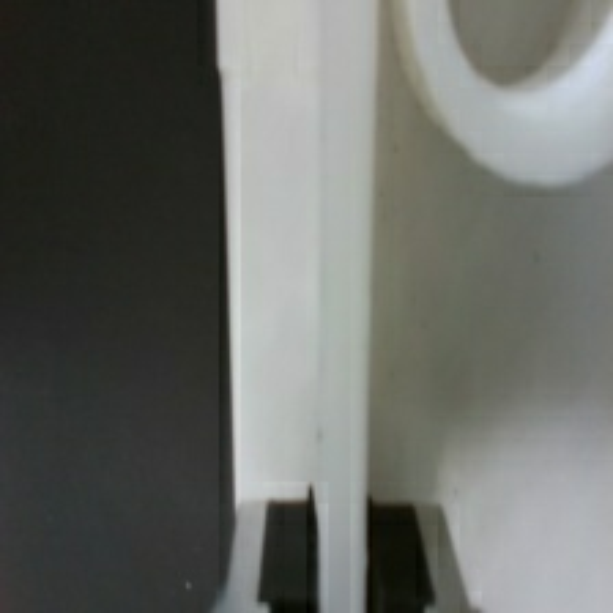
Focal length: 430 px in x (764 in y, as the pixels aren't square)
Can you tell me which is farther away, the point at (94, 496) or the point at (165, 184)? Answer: the point at (94, 496)
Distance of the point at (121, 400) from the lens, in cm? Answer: 13.9 centimeters
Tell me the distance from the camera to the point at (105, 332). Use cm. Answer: 13.7 centimeters
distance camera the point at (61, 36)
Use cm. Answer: 12.4 centimeters
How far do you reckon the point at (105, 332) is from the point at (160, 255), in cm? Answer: 2.7 centimeters
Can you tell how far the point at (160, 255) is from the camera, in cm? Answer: 12.6 centimeters
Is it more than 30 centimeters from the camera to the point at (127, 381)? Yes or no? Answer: no
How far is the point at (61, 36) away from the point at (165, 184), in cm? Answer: 3.9 centimeters
